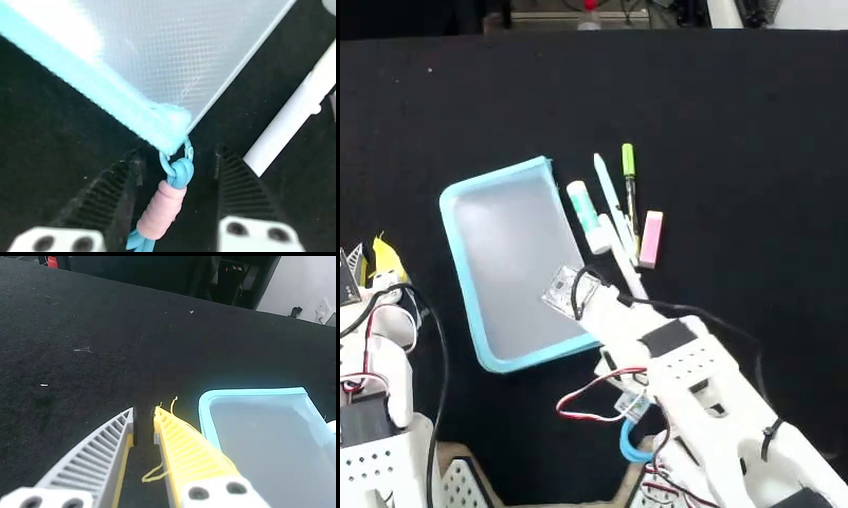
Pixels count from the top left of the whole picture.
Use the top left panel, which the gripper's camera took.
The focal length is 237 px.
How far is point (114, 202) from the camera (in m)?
0.094
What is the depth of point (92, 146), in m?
0.122
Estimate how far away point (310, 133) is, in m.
0.133
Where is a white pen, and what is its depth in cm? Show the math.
Location: (294, 126)
Edges: (287, 100), (308, 116)
Size in pixels = sqrt((308 - 287)**2 + (116 - 100)**2) = 26 px
Physical size ~ 1.2 cm
Depth = focal length * physical size / size in pixels = 237 * 1.2 / 26 = 10.9 cm
